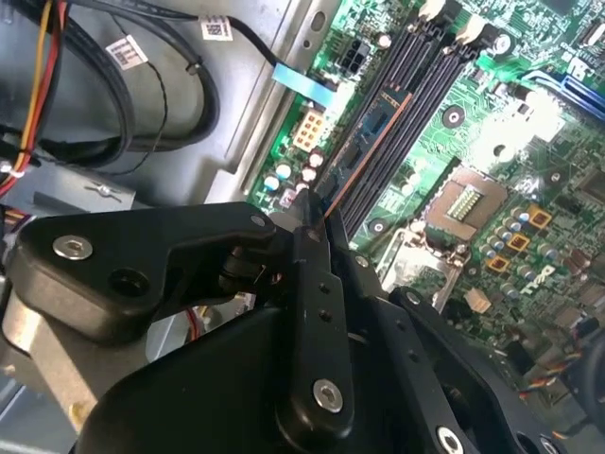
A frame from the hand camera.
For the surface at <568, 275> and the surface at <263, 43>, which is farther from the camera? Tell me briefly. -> The surface at <568, 275> is further away.
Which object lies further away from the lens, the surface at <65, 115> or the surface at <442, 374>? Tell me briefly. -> The surface at <65, 115> is further away.
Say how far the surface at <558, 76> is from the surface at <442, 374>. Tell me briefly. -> I get 16.9 centimetres.
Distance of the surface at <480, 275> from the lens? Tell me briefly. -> About 24.9 centimetres.
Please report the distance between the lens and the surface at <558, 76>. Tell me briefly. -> That's 18.3 centimetres.
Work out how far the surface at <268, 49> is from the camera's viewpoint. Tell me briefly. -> Roughly 17.6 centimetres.
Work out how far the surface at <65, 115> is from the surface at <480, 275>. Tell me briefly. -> About 27.0 centimetres, straight-line.
